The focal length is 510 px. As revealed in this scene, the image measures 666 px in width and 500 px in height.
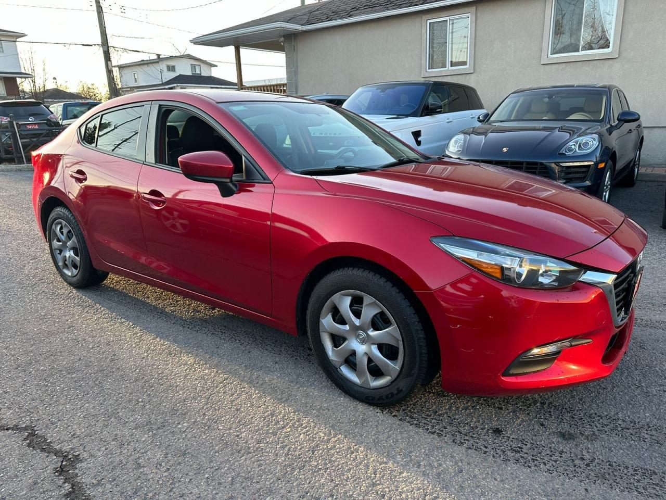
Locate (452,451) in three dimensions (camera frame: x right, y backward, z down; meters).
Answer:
(0.54, -2.30, 0.91)

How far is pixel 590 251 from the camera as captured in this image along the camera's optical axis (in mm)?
2275

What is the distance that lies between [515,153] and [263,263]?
397 centimetres

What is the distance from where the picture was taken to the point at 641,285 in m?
4.19

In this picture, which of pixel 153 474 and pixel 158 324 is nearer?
pixel 153 474

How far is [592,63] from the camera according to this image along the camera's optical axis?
430 inches

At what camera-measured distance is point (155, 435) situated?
8.02 ft

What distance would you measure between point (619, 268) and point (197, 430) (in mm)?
2105

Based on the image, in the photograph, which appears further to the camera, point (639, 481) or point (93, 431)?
point (93, 431)

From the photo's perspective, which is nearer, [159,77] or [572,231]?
[572,231]

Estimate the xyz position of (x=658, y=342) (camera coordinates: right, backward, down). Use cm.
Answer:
(205, -322, 58)

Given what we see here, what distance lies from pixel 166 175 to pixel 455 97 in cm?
716

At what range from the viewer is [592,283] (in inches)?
87.0

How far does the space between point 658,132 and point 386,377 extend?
417 inches

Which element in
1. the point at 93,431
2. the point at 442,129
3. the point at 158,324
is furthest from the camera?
the point at 442,129

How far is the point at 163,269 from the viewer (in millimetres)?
3420

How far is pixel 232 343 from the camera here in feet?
11.1

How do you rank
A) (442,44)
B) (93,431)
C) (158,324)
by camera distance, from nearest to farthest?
(93,431) < (158,324) < (442,44)

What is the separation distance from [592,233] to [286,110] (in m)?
2.07

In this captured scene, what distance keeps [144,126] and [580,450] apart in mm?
3235

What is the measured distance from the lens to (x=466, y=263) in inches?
86.7

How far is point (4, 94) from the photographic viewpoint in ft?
140

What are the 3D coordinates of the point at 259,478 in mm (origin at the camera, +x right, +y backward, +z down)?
(-309, -2158, 964)
